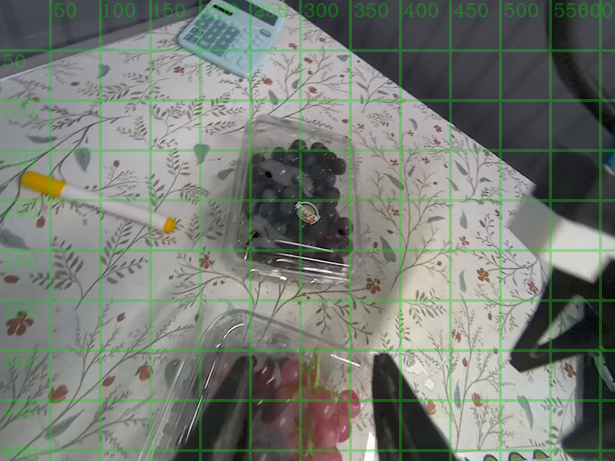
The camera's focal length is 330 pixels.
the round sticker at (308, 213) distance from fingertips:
21 centimeters
